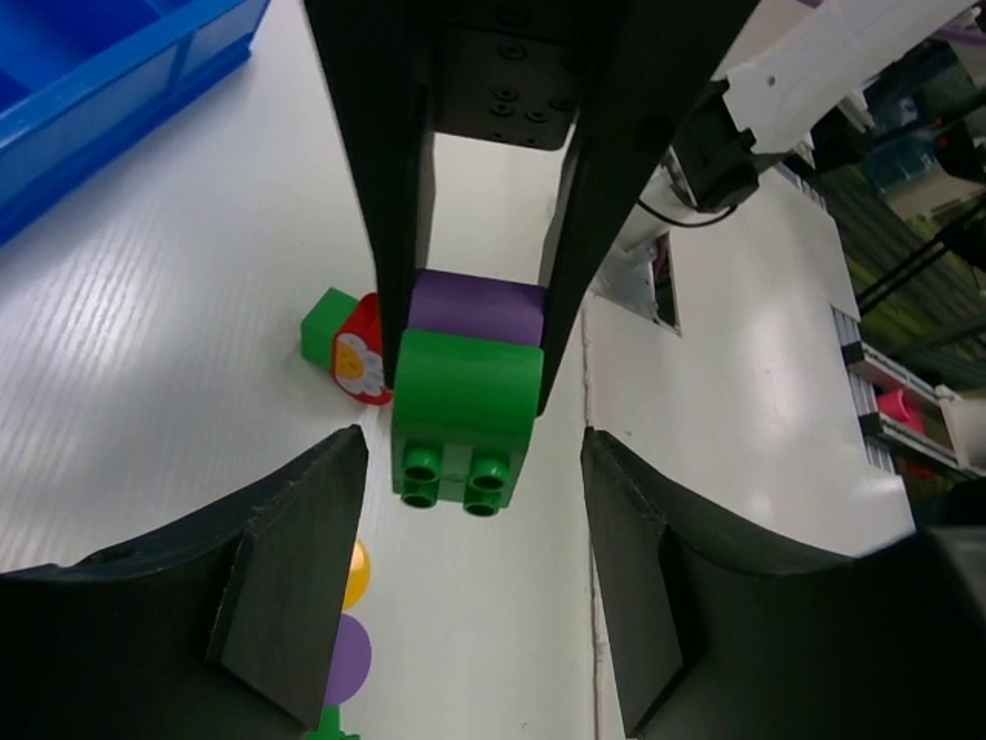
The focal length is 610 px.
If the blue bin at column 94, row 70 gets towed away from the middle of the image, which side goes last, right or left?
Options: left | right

right

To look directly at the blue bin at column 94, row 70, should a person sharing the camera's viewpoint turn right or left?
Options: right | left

left

